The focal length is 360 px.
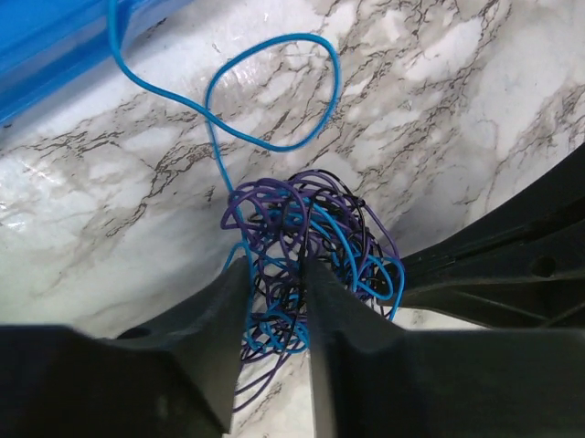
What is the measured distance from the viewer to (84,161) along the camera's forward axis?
146mm

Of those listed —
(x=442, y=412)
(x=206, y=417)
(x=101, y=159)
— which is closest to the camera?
(x=442, y=412)

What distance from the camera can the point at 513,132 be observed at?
26.8cm

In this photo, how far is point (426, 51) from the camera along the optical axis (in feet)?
0.719

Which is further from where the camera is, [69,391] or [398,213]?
[398,213]

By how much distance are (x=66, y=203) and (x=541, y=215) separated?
0.195 m

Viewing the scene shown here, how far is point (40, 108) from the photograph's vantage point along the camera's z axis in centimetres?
13.7

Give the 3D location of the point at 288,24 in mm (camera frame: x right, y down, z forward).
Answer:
(-3, -99, 177)

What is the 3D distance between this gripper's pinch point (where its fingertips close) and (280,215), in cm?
2.3

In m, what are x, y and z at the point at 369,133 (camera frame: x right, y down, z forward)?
(0.044, -0.052, 0.209)

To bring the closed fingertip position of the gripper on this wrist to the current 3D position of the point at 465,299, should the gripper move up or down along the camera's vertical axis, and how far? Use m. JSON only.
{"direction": "down", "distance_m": 0.022}

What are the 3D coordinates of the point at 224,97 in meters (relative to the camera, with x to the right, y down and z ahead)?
(-0.033, -0.059, 0.168)

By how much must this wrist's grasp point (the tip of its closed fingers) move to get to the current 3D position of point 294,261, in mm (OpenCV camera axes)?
(6, -1, 16)

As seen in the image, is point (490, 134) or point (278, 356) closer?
point (278, 356)

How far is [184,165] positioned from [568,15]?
319mm

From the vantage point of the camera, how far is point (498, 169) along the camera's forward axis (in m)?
0.266

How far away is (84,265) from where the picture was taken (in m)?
0.151

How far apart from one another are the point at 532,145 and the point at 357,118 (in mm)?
171

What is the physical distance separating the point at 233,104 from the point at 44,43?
0.086 meters

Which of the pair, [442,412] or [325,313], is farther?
[325,313]

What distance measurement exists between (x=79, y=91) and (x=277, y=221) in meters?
0.095

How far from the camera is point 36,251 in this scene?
5.62 inches

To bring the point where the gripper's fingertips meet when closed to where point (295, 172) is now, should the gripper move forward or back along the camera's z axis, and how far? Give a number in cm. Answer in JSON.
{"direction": "forward", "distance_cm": 4.1}

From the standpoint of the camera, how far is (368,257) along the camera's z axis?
16.9 centimetres

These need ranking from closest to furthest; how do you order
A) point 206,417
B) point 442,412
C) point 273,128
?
point 442,412 → point 206,417 → point 273,128

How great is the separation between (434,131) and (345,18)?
0.091 m

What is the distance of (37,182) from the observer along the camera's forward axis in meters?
0.140
